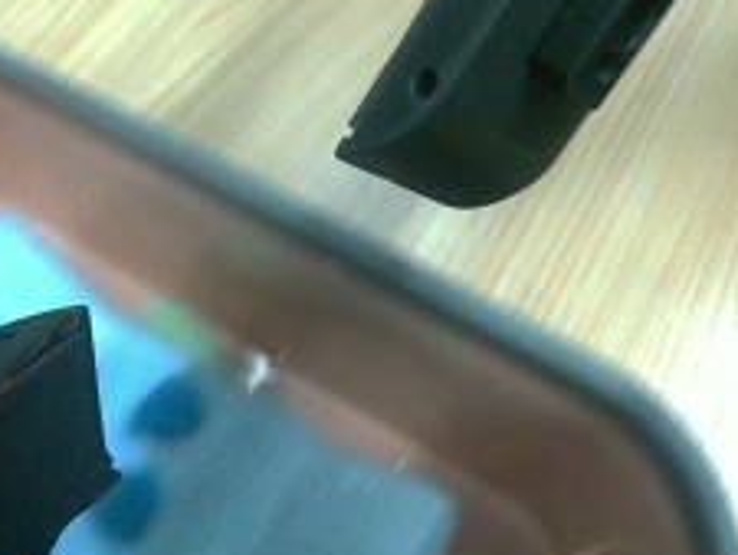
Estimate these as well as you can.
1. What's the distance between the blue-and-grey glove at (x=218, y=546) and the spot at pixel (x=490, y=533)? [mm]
97 mm
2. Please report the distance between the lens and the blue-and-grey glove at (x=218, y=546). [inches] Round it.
5 in
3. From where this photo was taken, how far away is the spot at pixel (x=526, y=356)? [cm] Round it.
13 cm
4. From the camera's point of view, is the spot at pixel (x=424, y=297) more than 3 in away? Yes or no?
Yes
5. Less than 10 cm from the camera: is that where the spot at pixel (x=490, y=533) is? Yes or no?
No
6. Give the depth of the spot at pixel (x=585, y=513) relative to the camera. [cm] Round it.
15 cm
